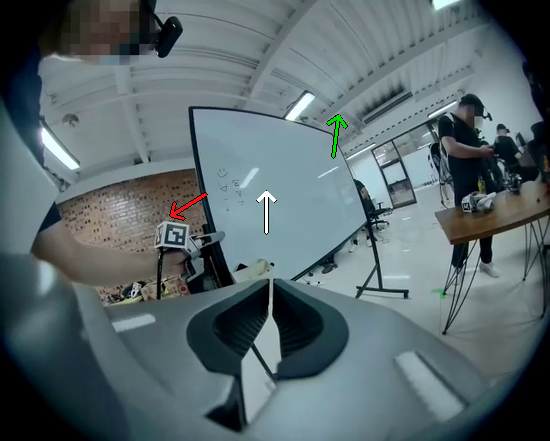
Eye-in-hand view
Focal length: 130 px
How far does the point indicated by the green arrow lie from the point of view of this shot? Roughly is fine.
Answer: I'd estimate 206 centimeters.
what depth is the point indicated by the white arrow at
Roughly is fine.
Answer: That's 45 centimeters.
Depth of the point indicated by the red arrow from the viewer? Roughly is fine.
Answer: About 152 centimeters from the camera.
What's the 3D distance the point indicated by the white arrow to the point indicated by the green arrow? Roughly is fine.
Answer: The distance is about 281 centimeters.
